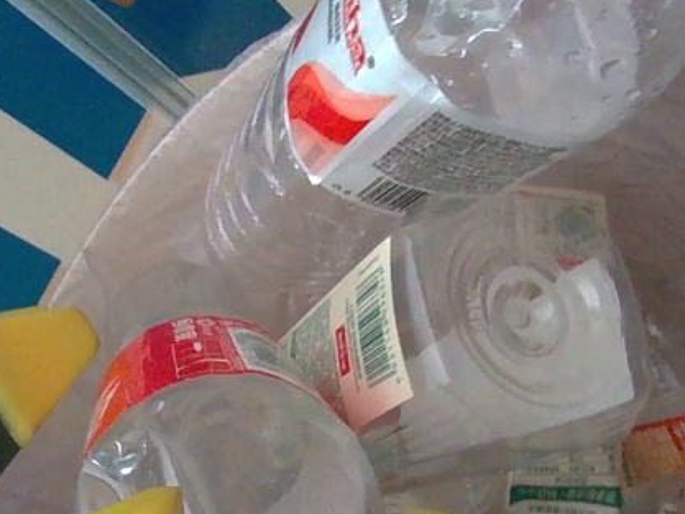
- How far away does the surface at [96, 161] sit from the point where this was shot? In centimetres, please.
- The camera is 73.3 centimetres from the surface at [96, 161].
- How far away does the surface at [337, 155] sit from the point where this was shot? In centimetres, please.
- The camera is 14.8 centimetres from the surface at [337, 155].
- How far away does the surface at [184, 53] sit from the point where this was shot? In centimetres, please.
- The camera is 69.4 centimetres from the surface at [184, 53].
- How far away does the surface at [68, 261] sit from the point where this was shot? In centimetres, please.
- The camera is 72.1 centimetres from the surface at [68, 261].
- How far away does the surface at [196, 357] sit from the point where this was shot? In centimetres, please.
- The camera is 13.7 centimetres from the surface at [196, 357].
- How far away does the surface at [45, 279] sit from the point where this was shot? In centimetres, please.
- The camera is 70.5 centimetres from the surface at [45, 279].
